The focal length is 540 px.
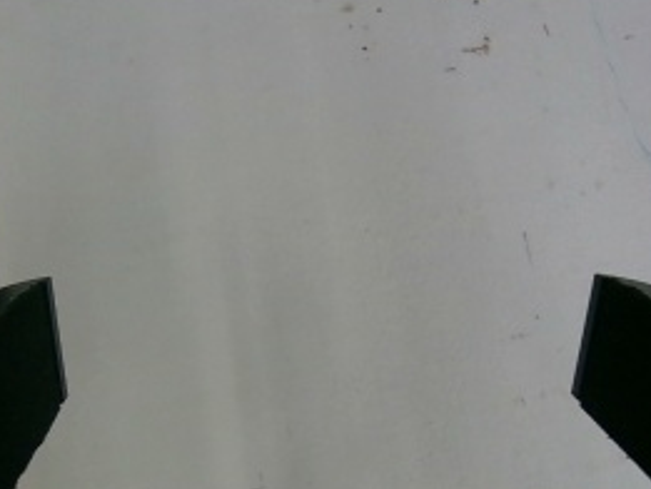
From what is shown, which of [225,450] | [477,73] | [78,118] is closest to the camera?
[225,450]

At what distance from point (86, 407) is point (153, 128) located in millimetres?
127

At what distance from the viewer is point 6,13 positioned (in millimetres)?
246

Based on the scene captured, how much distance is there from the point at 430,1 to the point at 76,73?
0.173 metres

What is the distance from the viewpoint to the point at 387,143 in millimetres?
255

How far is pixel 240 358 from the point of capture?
227 mm

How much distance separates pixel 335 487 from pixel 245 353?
66 millimetres

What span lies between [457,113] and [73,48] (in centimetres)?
18.3

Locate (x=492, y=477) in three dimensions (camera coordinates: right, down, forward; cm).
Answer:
(6.7, 9.6, 22.8)

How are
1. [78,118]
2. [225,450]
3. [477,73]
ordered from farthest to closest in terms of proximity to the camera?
[477,73], [78,118], [225,450]

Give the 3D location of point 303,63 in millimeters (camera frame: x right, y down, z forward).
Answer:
(-12, -85, 259)

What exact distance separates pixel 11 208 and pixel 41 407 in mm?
174

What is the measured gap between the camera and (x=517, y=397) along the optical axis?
0.236 meters

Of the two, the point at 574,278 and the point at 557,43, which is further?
the point at 557,43

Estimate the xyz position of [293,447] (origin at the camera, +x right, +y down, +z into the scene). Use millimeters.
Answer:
(-14, 84, 222)

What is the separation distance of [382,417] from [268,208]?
0.103 m

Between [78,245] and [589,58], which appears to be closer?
[78,245]

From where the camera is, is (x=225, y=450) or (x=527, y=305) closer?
(x=225, y=450)

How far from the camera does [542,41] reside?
275mm

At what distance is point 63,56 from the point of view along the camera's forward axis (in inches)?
9.66

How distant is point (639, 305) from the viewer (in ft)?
0.289

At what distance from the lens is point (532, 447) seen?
23.2cm

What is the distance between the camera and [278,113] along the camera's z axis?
25.2 centimetres
